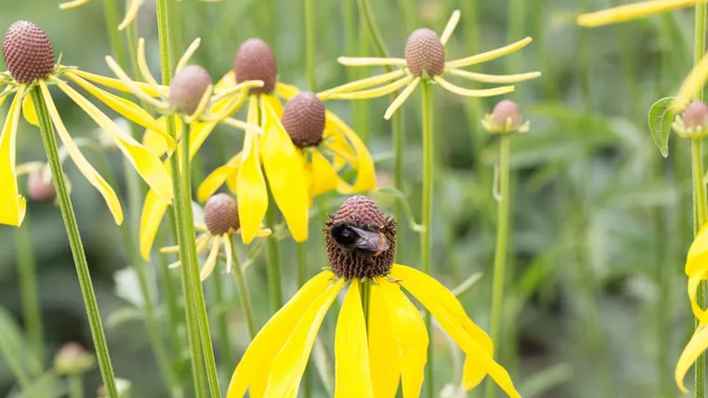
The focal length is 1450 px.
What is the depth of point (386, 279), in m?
0.35
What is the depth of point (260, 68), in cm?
39.6
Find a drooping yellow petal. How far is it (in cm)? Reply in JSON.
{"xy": [355, 388], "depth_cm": 32.6}
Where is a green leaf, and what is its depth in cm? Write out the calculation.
Location: (662, 123)
Edges: (662, 98), (662, 154)
Size in pixels = 154 − 98 = 56 px
Physical size ≈ 1.3 cm
Distance = focal length × physical size ÷ size in pixels = 1450 × 1.3 ÷ 56 = 33.7 cm
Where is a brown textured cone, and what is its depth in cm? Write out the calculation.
Location: (367, 222)
Edges: (360, 279), (361, 195)
Size in pixels = √((361 − 360)² + (279 − 195)²) = 84 px
Physical size ≈ 2.0 cm
Distance = focal length × physical size ÷ size in pixels = 1450 × 2.0 ÷ 84 = 34.5 cm
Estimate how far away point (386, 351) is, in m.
0.35
